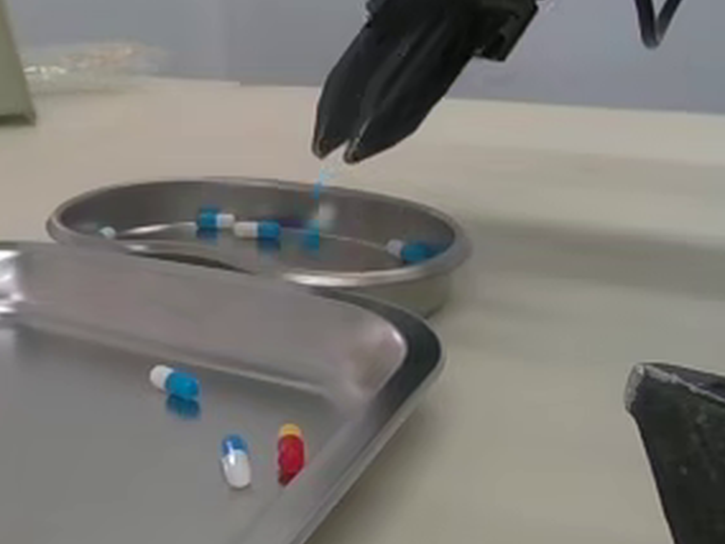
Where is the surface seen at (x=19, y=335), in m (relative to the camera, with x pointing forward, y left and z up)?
(0.365, 0.129, -0.024)

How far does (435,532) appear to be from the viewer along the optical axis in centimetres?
27.6

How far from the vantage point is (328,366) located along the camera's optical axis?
1.100ft

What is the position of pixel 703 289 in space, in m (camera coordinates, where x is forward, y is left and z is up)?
(0.454, -0.142, -0.008)

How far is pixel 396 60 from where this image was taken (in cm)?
42.0

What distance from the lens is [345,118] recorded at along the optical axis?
17.28 inches

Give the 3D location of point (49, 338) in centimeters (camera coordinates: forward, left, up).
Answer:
(36.5, 11.7, -2.5)

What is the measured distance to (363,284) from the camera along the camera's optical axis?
0.36 metres

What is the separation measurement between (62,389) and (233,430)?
66 mm

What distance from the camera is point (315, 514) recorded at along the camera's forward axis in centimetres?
22.5

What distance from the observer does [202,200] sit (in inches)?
18.63

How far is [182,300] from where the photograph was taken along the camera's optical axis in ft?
1.16

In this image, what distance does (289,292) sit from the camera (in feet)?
1.11
